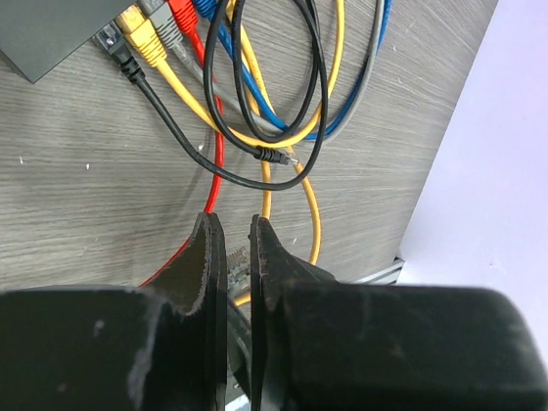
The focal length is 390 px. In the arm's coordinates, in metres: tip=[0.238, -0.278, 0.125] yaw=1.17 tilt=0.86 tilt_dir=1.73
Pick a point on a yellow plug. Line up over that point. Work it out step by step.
Yellow plug: pixel (141, 34)
Where the gripper would land: (102, 148)
Gap right in the picture ≈ 0.021 m
Gap up in the picture ≈ 0.061 m
Picture right, in the arm's axes = (cos(yaw), sin(yaw)) = (cos(1.17), sin(1.17)) = (0.390, 0.921)
Picture up, in the arm's axes = (-sin(yaw), cos(yaw)) = (-0.921, 0.390)
Move = gap right · picture right + gap up · picture up = 0.021 · (0.390, 0.921) + 0.061 · (-0.921, 0.390) = (-0.048, 0.043) m
New position = tip + move = (0.238, -0.278) + (-0.048, 0.043) = (0.190, -0.235) m
Length of the move = √((-0.048)² + 0.043²) = 0.064 m
Lined up before the move (within 0.02 m)? 0.064 ≥ 0.02, so no
